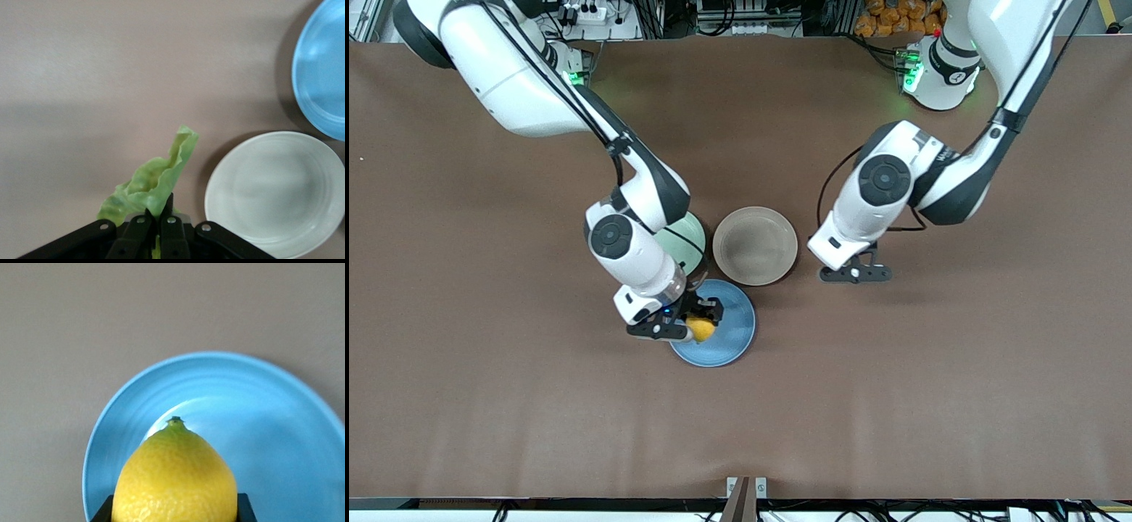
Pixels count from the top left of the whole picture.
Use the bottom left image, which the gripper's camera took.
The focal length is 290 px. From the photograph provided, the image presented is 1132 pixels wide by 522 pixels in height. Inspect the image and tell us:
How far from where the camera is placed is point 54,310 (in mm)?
272

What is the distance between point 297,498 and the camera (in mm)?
172

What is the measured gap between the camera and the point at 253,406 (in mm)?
184

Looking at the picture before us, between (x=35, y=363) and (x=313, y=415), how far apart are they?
244 millimetres

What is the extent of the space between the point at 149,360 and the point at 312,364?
0.398 ft

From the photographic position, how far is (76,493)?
25.9 cm

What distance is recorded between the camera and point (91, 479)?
0.691 feet

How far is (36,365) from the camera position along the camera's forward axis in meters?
0.28

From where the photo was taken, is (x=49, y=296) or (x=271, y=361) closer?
(x=271, y=361)

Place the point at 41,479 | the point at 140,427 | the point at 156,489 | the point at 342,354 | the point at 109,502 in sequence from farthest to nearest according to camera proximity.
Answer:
1. the point at 41,479
2. the point at 140,427
3. the point at 342,354
4. the point at 109,502
5. the point at 156,489

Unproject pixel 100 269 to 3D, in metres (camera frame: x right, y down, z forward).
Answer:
(-0.061, -0.105, 0.254)

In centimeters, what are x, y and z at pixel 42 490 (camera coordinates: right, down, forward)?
(-11.8, 9.1, 27.3)

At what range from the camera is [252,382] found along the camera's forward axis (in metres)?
0.18

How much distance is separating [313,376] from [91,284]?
0.643ft

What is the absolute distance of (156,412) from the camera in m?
0.21

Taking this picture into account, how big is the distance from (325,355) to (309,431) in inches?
2.11

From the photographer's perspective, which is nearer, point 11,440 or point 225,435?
point 225,435
